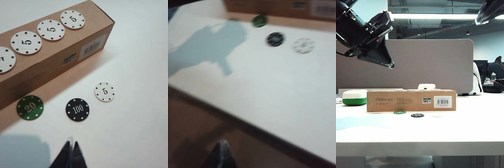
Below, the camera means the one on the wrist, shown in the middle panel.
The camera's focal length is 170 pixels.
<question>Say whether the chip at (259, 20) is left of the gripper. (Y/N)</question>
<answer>N.</answer>
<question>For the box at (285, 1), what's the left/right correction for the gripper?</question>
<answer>10.0 centimetres right, roughly.</answer>
